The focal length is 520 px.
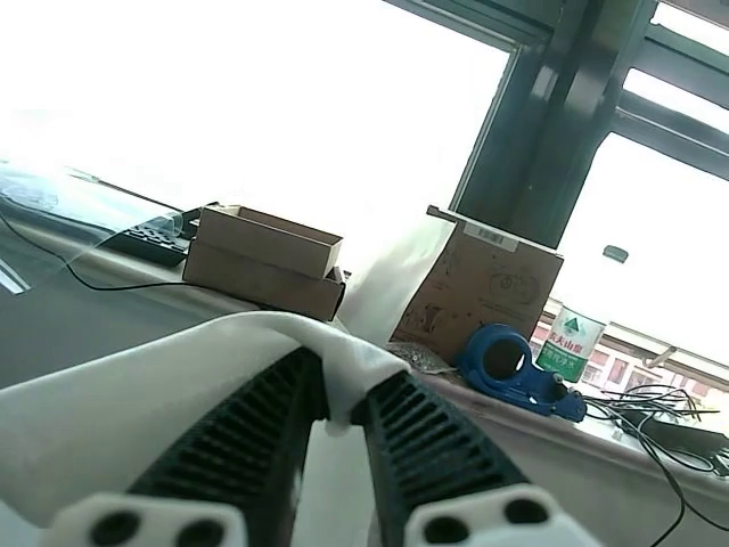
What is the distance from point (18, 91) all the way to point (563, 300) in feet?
3.170

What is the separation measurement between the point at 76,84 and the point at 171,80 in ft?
0.535

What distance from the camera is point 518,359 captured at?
2.191 ft

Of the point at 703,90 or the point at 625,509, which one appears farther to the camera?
the point at 703,90

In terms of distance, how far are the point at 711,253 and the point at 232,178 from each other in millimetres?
914

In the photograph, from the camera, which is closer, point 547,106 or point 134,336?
point 134,336

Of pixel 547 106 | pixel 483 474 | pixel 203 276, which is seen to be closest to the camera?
pixel 483 474

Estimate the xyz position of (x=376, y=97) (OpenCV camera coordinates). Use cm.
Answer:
(3.1, -30.9, 94.6)

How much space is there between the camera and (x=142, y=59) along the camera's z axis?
0.912 m

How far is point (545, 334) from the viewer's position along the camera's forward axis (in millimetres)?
732

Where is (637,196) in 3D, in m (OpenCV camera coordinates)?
(0.516, -0.130, 0.964)

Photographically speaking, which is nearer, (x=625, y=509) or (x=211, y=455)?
(x=211, y=455)

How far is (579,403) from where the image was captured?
2.038 ft

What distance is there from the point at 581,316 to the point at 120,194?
66.4 cm

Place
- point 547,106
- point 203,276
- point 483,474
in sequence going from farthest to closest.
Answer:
1. point 547,106
2. point 203,276
3. point 483,474

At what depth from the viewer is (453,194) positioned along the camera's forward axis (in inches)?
38.32

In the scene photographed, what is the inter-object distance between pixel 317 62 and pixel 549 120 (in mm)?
418

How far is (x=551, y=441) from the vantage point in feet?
2.049

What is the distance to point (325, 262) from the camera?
2.018 ft

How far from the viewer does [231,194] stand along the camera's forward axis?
0.955m

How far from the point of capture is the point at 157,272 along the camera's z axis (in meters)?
0.600

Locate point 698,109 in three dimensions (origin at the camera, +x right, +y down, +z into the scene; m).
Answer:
(0.601, -0.277, 0.917)

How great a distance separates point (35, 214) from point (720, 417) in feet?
3.125
